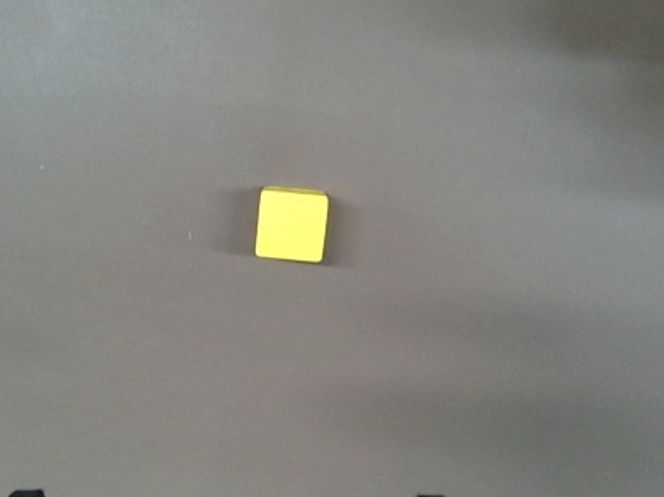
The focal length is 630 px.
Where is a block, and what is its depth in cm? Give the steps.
Position in the image: (293, 227)
Edges: (256, 220), (329, 228)
Span in pixels = sqrt((329 - 256)^2 + (228 - 220)^2) = 73 px
Actual span ≈ 5.3 cm
Depth = focal length * actual span / span in pixels = 630 * 5.3 / 73 = 45.7 cm
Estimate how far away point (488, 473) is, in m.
0.551
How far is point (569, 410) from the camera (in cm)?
53.5
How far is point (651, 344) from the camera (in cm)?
52.0
